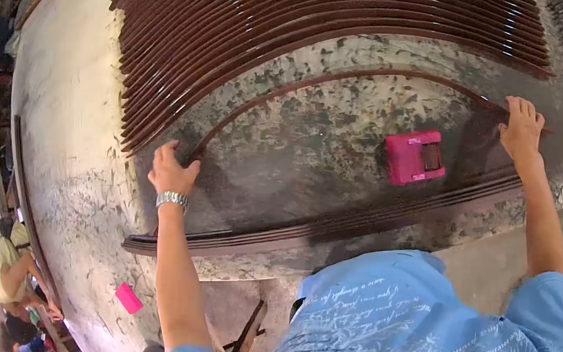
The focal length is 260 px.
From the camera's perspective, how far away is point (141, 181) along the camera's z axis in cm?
63.0

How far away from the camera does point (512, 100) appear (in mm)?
348

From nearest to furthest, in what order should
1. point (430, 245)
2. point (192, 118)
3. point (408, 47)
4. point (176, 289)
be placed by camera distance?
1. point (176, 289)
2. point (408, 47)
3. point (430, 245)
4. point (192, 118)

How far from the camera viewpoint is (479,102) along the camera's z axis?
1.431 feet

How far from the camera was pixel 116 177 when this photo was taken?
2.138ft

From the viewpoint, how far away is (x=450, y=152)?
1.516 feet

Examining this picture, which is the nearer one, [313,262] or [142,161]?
[313,262]

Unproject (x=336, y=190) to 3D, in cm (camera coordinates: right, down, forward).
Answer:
(11.2, 3.1, 52.6)

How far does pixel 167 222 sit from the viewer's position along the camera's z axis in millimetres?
429

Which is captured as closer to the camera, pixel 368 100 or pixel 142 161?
pixel 368 100

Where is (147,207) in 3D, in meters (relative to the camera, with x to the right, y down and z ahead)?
(-0.371, 0.088, 0.644)

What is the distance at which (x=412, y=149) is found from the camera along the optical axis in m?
0.459

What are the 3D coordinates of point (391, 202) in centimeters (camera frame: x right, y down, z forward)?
(22.7, 5.6, 50.5)

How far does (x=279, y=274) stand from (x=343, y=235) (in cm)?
17.4

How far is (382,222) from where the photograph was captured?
51.3cm

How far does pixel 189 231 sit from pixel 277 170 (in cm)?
26.7

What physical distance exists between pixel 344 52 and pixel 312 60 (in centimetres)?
7.0

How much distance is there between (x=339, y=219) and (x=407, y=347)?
342 millimetres

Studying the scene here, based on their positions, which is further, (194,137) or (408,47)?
(194,137)

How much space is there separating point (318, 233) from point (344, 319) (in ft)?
0.820

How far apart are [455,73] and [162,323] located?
72.3 cm

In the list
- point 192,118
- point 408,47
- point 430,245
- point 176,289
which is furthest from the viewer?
point 192,118

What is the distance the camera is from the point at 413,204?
49.6cm
